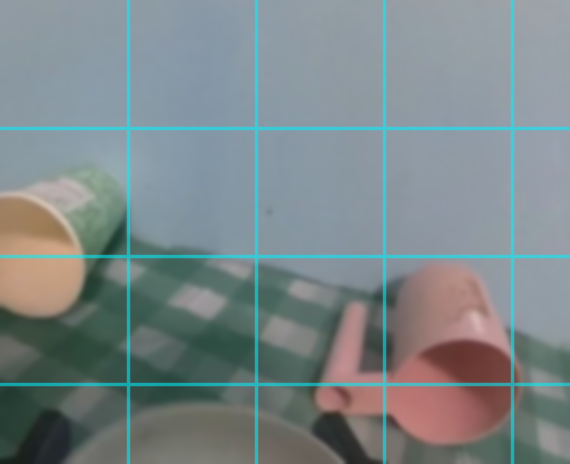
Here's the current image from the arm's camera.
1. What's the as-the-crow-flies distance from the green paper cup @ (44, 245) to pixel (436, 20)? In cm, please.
The green paper cup @ (44, 245) and pixel (436, 20) are 31.5 centimeters apart.
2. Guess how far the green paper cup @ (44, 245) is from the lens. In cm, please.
The distance from the camera to the green paper cup @ (44, 245) is 28.3 centimeters.
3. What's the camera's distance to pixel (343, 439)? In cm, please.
Looking through the camera, pixel (343, 439) is about 9.9 centimeters away.
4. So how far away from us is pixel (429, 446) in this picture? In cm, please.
Looking through the camera, pixel (429, 446) is about 21.7 centimeters away.
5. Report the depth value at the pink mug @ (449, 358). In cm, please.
From the lens, the pink mug @ (449, 358) is about 26.0 centimeters away.
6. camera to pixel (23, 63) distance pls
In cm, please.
Judging by eye, pixel (23, 63) is 31.9 centimeters from the camera.
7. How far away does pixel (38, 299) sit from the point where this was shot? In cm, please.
In this image, the depth of pixel (38, 299) is roughly 25.3 centimeters.
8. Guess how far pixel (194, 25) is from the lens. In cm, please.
The estimated depth of pixel (194, 25) from the camera is 28.8 centimeters.
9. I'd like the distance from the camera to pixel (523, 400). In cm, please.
In this image, the depth of pixel (523, 400) is roughly 26.4 centimeters.
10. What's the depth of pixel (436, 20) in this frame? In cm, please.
The distance between the camera and pixel (436, 20) comes out to 25.6 centimeters.
